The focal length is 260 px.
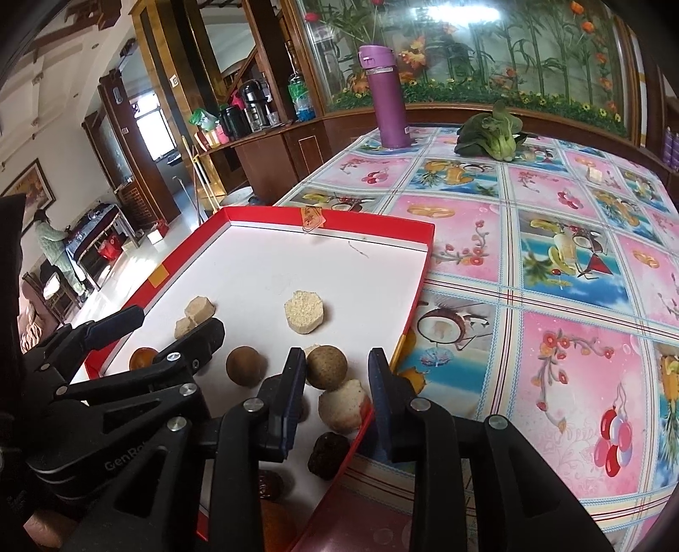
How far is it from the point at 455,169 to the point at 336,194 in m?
0.185

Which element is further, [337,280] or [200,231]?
[200,231]

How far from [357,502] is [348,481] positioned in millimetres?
13

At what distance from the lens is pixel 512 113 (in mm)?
772

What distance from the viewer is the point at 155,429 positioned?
6.0cm

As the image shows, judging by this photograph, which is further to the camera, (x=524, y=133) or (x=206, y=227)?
(x=524, y=133)

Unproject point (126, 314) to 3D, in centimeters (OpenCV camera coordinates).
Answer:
(-15.6, 2.0, 14.8)

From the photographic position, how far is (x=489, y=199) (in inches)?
10.13

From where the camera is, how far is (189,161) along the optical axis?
5.576 ft

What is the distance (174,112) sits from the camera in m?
1.433

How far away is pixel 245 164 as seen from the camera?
1.497 metres

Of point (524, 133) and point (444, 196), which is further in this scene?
point (524, 133)

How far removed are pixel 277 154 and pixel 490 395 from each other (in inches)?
60.67

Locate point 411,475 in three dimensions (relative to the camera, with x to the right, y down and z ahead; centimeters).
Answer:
(3.8, 9.6, 10.4)

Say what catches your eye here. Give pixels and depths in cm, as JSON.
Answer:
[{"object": "pale disc", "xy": [305, 312], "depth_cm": 17.4}, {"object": "speckled brown ball", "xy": [327, 367], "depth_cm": 11.7}, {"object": "pale ball", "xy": [342, 410], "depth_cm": 11.8}]

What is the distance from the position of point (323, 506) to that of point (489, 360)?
125 millimetres

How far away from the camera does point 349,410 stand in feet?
0.382

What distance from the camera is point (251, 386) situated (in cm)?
15.4
